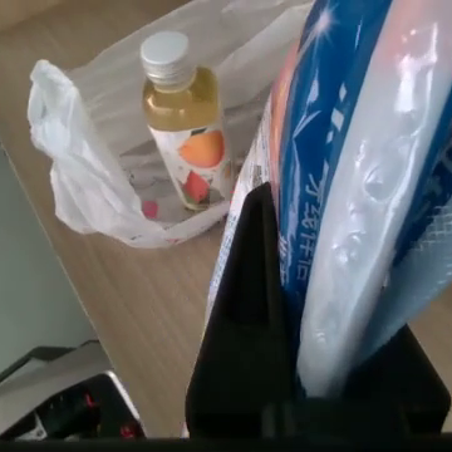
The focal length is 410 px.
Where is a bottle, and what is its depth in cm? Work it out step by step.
Position in the image: (181, 88)
Edge pixels: (149, 127), (221, 113)
Size in pixels = √((221 - 149)² + (127 - 113)²) = 73 px
Actual size ≈ 6.2 cm
Depth = focal length · actual size / size in pixels = 410 · 6.2 / 73 = 34.8 cm
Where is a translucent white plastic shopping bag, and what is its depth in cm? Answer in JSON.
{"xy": [117, 201], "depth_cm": 34.8}
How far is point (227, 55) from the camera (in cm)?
51.2
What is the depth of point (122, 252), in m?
0.445
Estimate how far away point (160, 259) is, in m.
0.438
